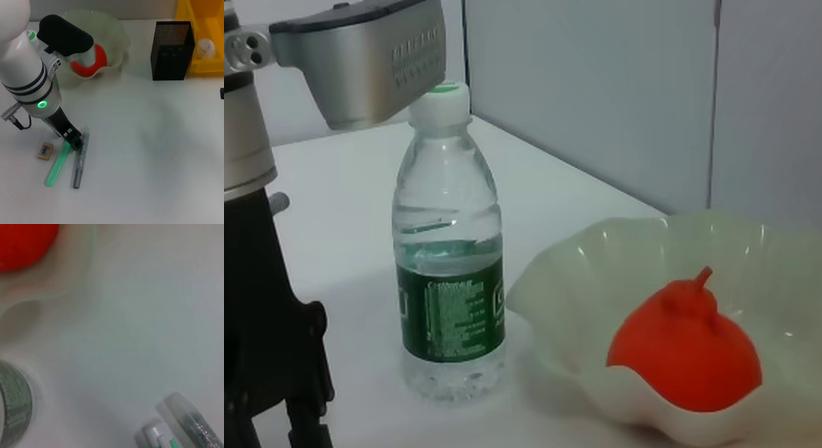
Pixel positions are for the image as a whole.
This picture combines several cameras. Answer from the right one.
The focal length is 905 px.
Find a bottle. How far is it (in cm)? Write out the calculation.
Pixel: (448, 254)
Edges: (394, 244), (501, 240)
Size in pixels = √((501 - 394)² + (244 - 240)²) = 107 px
Actual size ≈ 5.8 cm
Distance from the camera = focal length · actual size / size in pixels = 905 · 5.8 / 107 = 49.1 cm
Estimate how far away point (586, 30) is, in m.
0.809
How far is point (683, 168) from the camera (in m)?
0.730
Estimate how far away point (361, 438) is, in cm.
48.6
